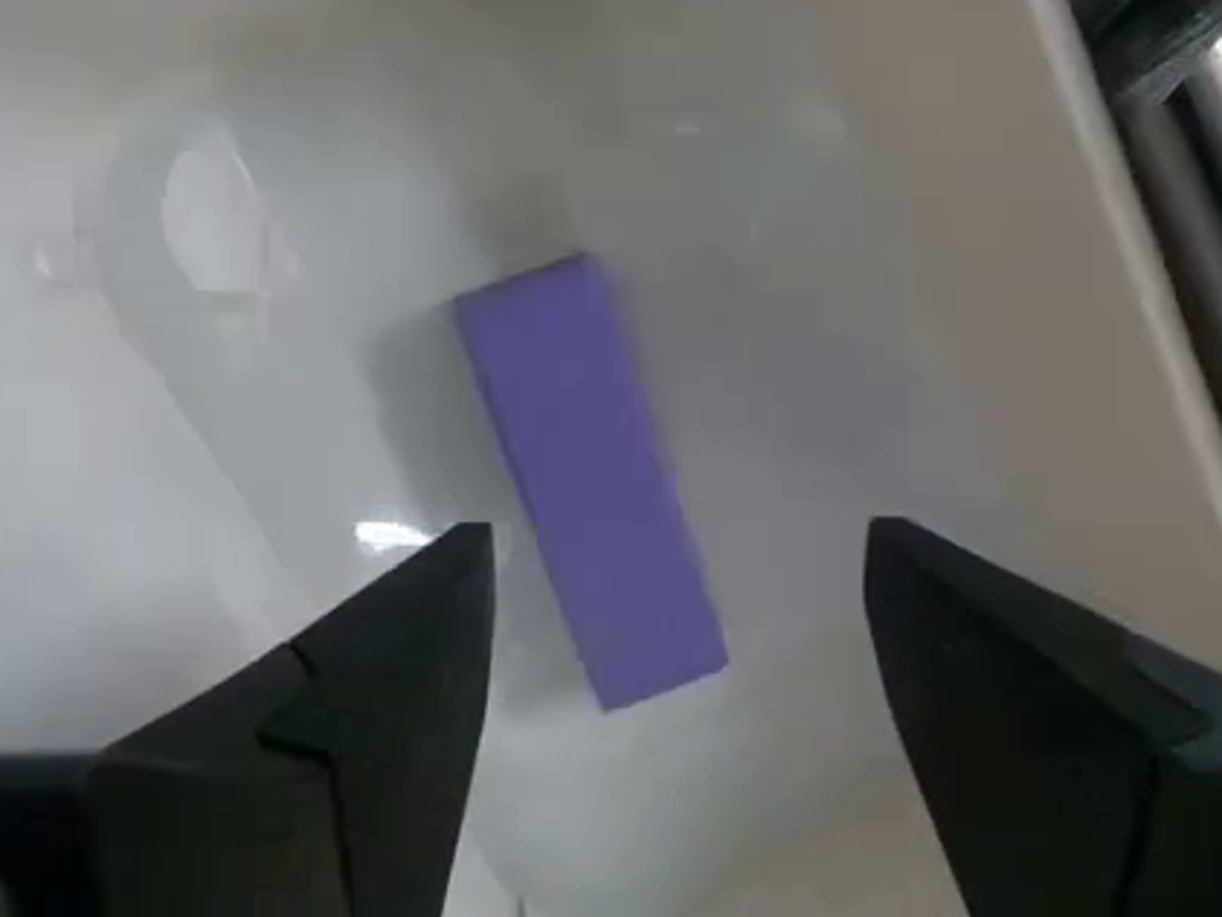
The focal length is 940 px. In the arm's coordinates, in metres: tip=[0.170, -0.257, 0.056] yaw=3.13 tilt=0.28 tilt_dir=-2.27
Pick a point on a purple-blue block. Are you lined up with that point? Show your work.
Purple-blue block: pixel (541, 332)
Spot straight below the gripper: (609, 466)
Gap right in the picture ≈ -0.011 m
Gap up in the picture ≈ 0.023 m
Picture right, in the arm's axes = (cos(yaw), sin(yaw)) = (cos(3.13), sin(3.13)) = (-1.000, 0.012)
Picture up, in the arm's axes = (-sin(yaw), cos(yaw)) = (-0.012, -1.000)
Move = gap right · picture right + gap up · picture up = -0.011 · (-1.000, 0.012) + 0.023 · (-0.012, -1.000) = (0.011, -0.023) m
New position = tip + move = (0.170, -0.257) + (0.011, -0.023) = (0.181, -0.280) m
Distance to move = √(0.011² + (-0.023)²) = 0.025 m
Lined up (within 0.02 m)? 0.025 ≥ 0.02, so no
